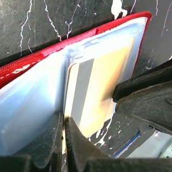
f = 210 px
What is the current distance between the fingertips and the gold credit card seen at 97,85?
Something like 0.036 metres.
